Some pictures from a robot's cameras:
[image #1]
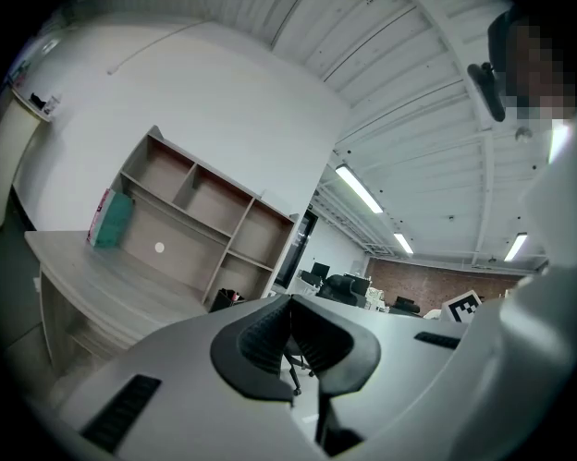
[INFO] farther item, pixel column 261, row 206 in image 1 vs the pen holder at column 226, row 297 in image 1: pixel column 261, row 206 in image 1
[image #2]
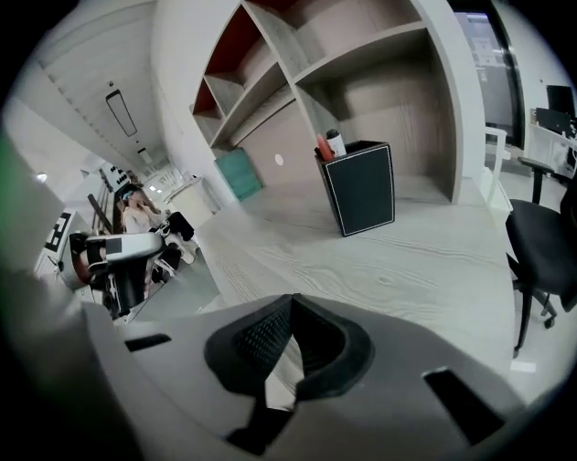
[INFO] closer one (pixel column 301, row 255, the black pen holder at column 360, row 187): the black pen holder at column 360, row 187
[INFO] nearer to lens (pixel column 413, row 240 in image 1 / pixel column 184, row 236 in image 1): pixel column 184, row 236 in image 1
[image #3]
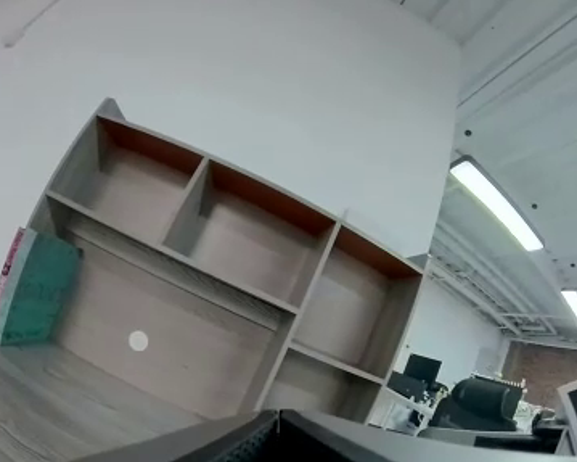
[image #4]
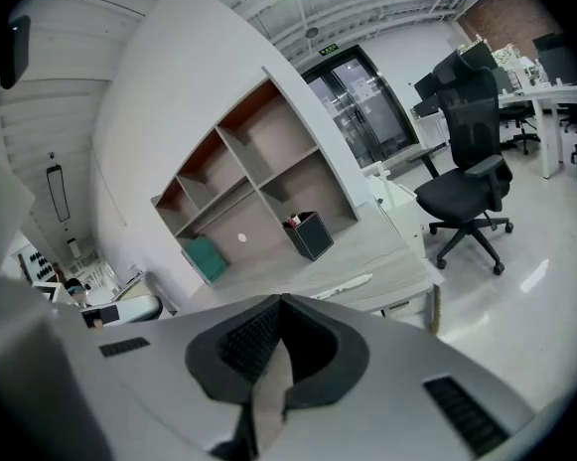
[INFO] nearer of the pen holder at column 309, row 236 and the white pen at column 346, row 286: the white pen
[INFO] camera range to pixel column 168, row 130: 0.58 meters
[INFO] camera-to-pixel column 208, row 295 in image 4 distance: 0.63 meters
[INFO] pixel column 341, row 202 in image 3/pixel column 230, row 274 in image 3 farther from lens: pixel column 341, row 202 in image 3
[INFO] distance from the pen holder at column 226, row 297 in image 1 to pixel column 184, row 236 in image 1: 0.38 meters
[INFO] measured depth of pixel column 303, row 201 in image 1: 0.91 meters
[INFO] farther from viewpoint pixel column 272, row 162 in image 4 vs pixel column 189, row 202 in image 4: pixel column 189, row 202 in image 4
